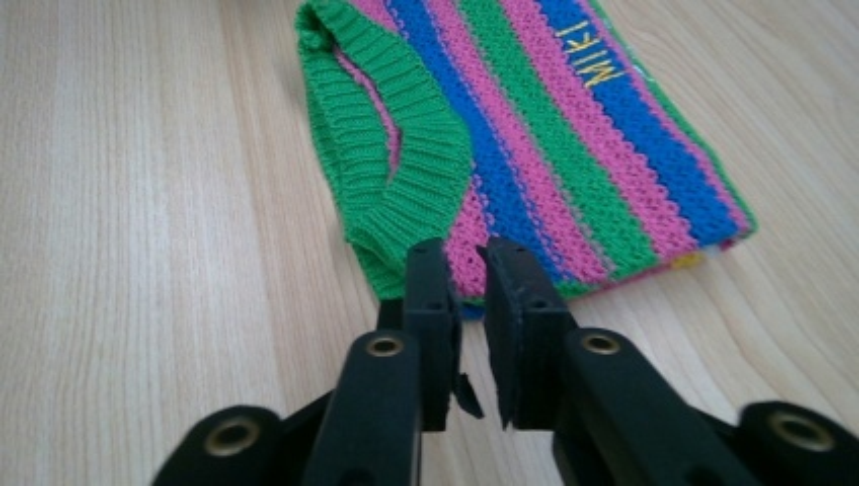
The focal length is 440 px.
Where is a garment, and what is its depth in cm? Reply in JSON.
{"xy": [499, 128], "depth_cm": 16.3}
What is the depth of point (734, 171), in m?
0.19
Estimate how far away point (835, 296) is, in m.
0.16
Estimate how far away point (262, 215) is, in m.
0.15
